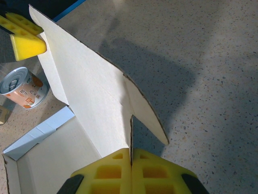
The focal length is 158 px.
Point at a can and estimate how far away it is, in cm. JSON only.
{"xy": [22, 89], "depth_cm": 32.4}
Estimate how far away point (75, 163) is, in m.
0.246
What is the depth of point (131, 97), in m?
0.078
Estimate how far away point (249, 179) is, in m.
0.175
